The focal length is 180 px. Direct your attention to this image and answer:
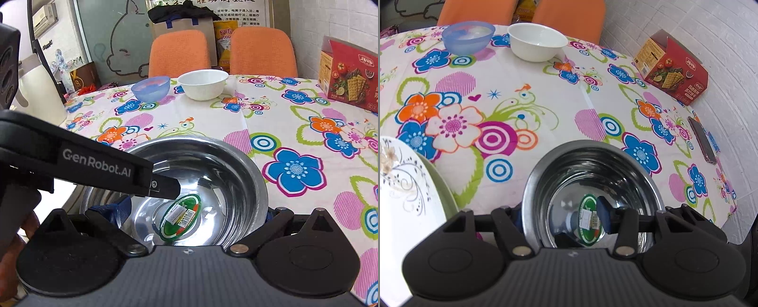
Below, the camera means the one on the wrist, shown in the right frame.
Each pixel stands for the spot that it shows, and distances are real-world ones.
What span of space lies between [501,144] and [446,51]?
0.237 m

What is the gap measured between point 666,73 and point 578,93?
31.8 cm

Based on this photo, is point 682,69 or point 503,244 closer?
point 503,244

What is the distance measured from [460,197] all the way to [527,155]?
3.27 inches

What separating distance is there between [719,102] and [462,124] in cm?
67.7

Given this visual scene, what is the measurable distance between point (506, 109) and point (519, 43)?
121 millimetres

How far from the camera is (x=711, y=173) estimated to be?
36.0cm

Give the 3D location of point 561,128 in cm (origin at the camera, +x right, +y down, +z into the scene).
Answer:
(-1.8, -3.6, 22.3)

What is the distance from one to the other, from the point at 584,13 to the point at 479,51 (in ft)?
2.315

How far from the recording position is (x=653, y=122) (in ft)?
1.097

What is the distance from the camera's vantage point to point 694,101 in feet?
1.671

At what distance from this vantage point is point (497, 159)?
167 millimetres

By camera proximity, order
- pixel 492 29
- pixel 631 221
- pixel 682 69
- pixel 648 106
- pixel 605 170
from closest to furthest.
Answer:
pixel 631 221
pixel 605 170
pixel 492 29
pixel 648 106
pixel 682 69

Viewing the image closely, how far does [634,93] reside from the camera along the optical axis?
1.197ft

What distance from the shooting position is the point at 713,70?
414 millimetres

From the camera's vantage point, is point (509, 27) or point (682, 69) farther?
point (682, 69)

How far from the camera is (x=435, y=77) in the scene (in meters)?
0.177

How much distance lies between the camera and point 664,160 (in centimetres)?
28.6

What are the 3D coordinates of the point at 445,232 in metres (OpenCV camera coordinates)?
(-0.067, 0.039, 0.066)

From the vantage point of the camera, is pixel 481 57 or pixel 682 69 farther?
pixel 682 69

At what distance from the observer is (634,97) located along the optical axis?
356 millimetres

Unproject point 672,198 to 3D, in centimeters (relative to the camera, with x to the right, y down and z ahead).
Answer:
(15.5, 6.6, 24.5)

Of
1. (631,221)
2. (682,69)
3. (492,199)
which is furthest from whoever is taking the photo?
(682,69)
